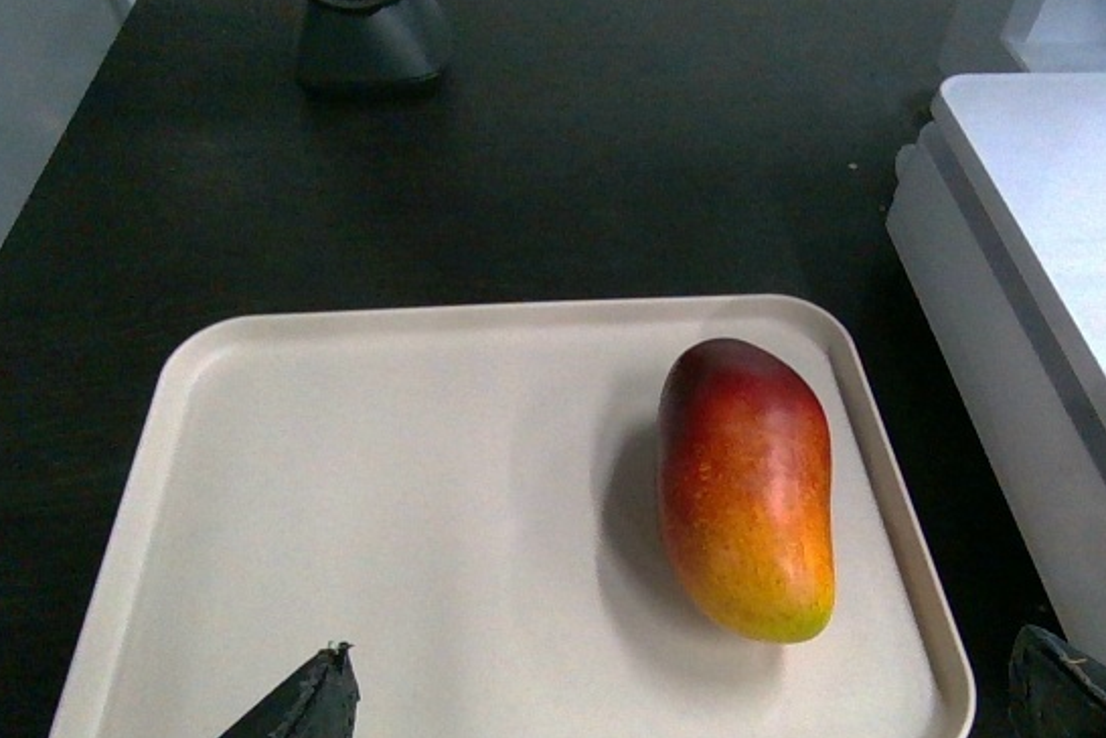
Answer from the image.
Out of the dark red mango and the beige tray at (383, 515), the wider one in real life is the beige tray.
As the camera sees it, getting the dark red mango at (746, 487) to the beige tray at (383, 515) takes a move of 0.132 m left, 0.012 m down and 0.058 m forward.
